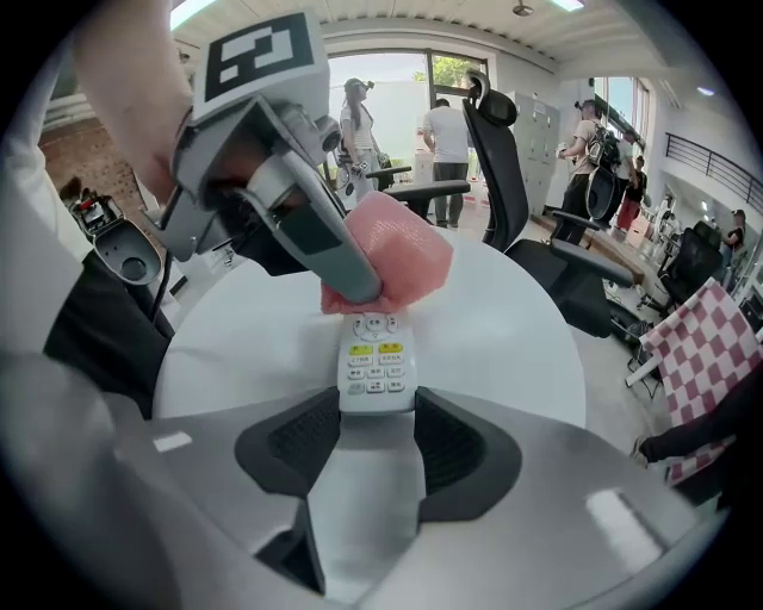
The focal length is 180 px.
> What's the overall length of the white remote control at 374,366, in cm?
6.6 cm
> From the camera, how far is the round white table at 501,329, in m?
0.158 m
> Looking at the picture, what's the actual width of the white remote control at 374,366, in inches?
1.8 in
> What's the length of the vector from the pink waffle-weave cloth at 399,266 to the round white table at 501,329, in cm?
12.6 cm
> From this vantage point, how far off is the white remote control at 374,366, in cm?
10.4 cm
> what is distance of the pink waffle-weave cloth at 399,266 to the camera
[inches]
4.5 in
